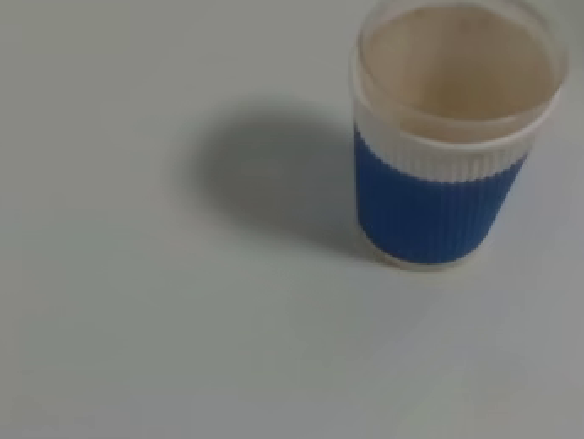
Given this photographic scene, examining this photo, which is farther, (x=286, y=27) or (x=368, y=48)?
(x=286, y=27)

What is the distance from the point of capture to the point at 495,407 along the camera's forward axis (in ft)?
0.81

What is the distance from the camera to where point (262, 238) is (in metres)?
0.27

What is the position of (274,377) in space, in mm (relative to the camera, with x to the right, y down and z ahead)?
(-4, 38, 248)

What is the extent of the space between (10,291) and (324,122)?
0.10m

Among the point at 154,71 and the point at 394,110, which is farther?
the point at 154,71

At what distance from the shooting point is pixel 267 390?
9.68 inches

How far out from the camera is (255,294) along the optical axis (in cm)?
26.2

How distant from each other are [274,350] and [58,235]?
2.63 inches

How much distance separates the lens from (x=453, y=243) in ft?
0.85

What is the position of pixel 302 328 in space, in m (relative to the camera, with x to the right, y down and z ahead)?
(0.003, 0.027, 0.257)

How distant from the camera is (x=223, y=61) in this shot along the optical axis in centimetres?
31.0

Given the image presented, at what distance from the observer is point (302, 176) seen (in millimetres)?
285

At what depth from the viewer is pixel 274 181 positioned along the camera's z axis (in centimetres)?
28.4

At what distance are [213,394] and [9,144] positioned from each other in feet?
0.32

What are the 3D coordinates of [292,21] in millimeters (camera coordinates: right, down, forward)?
(0, -61, 320)

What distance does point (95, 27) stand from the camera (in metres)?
0.32

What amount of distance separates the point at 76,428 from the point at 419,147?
10.2 centimetres

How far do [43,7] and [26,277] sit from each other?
0.10 meters

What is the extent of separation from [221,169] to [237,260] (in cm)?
3.1
